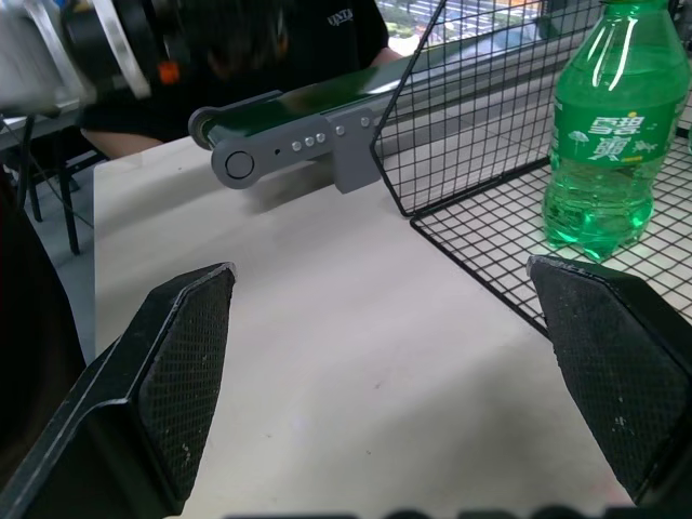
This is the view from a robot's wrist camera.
does pixel 660,108 sit closer to the lens than pixel 655,300 does
True or false? False
From pixel 666,128, how far is pixel 115,229 in inches? Tell me briefly. The Euclidean distance from pixel 666,128 to pixel 115,229 measures 17 inches.
More than 40 inches between the camera and pixel 115,229? True or false? False
camera to pixel 280,253 distance pls
Report lengths in inches. Tell me briefly. In this image, the depth of pixel 280,253 is roughly 13 inches.
Determine whether pixel 666,128 is positioned at a distance of less than 5 inches from the camera. True or false? False
is pixel 329,262 nearer to camera compared to pixel 636,30
True or false? False
